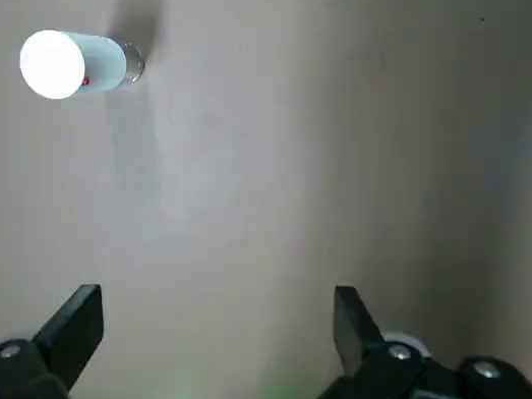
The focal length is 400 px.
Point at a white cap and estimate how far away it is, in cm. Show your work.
Location: (53, 68)
Edges: (52, 31), (52, 98)
Size in the image = 98 - 31 = 67 px
True size ≈ 5.8 cm
Depth = focal length · true size / size in the image = 400 · 5.8 / 67 = 34.6 cm
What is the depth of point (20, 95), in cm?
53.4
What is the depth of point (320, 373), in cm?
62.7
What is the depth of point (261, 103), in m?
0.522
